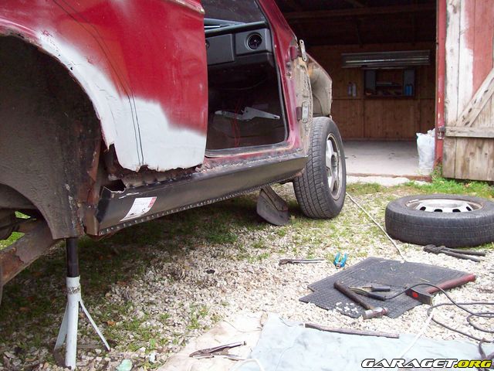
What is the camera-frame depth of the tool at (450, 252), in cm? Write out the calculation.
Edges: (423, 249), (483, 256)
True size across the line of sight ≈ 26.0 cm
Size in pixels = √((483 − 423)² + (256 − 249)²) = 60 px
Focal length ≈ 510 px
Distance = focal length × true size ÷ size in pixels = 510 × 26.0 ÷ 60 = 221.0 cm
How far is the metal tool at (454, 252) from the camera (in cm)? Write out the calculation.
Edges: (423, 247), (485, 256)
True size across the line of sight ≈ 26.7 cm
Size in pixels = √((485 − 423)² + (256 − 247)²) = 63 px
Distance = focal length × true size ÷ size in pixels = 510 × 26.7 ÷ 63 = 216.1 cm
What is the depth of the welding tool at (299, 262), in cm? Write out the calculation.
Edges: (278, 262), (324, 259)
True size across the line of sight ≈ 18.7 cm
Size in pixels = √((324 − 278)² + (262 − 259)²) = 46 px
Distance = focal length × true size ÷ size in pixels = 510 × 18.7 ÷ 46 = 207.3 cm
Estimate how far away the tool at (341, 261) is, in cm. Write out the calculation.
Edges: (340, 252), (340, 268)
True size across the line of sight ≈ 6.3 cm
Size in pixels = 268 − 252 = 16 px
Distance = focal length × true size ÷ size in pixels = 510 × 6.3 ÷ 16 = 200.8 cm
